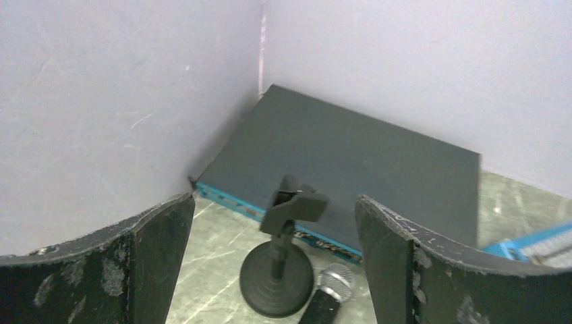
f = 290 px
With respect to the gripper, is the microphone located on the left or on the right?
Right.
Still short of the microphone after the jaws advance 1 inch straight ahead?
Yes.
